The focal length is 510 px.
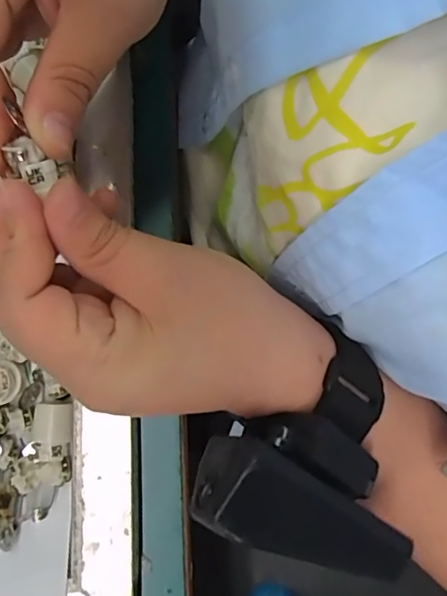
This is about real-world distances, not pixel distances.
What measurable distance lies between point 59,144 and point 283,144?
0.266 ft

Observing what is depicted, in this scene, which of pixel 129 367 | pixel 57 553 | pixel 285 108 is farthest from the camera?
pixel 57 553

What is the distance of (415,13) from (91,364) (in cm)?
14.4

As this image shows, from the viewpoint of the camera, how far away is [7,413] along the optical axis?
264mm

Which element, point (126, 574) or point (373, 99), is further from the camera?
point (126, 574)

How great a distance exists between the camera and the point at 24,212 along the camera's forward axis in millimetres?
150

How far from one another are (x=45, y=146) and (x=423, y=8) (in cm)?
12.3

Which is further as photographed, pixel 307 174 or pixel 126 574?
pixel 126 574

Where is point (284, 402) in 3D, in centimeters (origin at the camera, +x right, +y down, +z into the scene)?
(2.1, 3.5, 18.8)

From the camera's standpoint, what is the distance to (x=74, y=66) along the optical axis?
0.15 metres

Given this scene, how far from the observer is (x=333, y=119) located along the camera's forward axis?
0.17m

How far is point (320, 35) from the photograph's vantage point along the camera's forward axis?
0.541 ft

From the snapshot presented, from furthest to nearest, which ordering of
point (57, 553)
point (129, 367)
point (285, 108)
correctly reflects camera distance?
point (57, 553)
point (285, 108)
point (129, 367)

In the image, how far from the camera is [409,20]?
14.8 centimetres

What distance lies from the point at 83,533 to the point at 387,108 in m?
0.23

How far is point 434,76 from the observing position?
6.13 inches

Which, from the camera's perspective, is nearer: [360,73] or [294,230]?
[360,73]

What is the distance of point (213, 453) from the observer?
18.4 centimetres

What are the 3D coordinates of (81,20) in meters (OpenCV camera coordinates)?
(-0.046, -0.090, 0.151)

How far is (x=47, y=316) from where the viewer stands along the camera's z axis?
0.490 feet

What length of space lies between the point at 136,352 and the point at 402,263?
8.5cm

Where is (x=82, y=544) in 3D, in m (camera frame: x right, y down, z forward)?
(-0.068, 0.115, 0.260)

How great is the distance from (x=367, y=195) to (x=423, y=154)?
0.02 m
